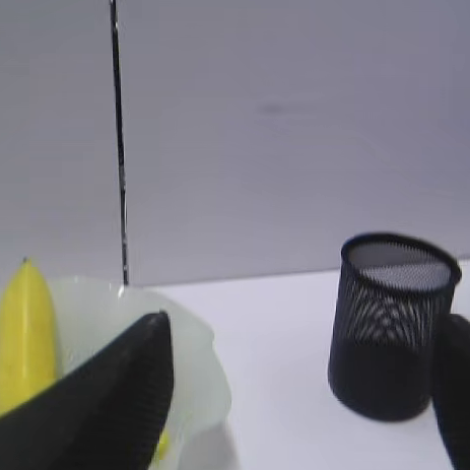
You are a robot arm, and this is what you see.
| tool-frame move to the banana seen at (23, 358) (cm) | left: 16.3, down: 11.7, forward: 14.9 |
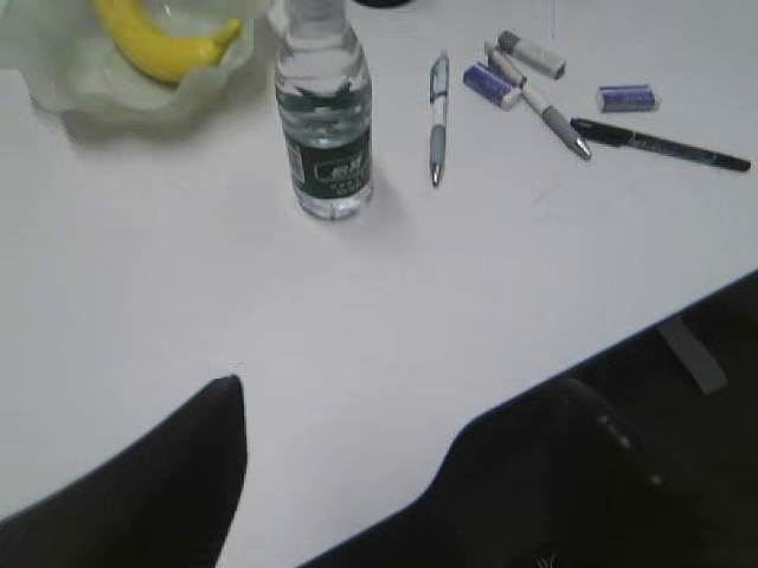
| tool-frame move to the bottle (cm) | left: 3.5, up: 5.6, forward: 23.4 |
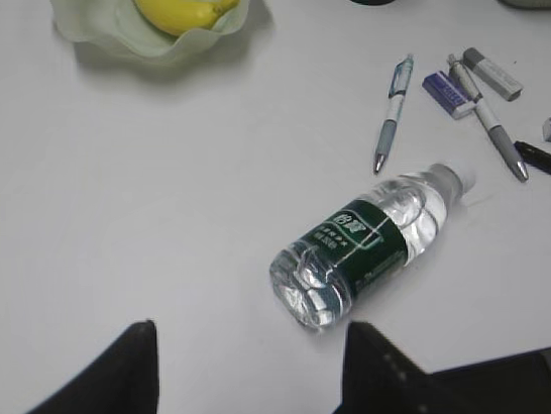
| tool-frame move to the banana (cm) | left: 6.5, up: 8.5, forward: 39.5 |
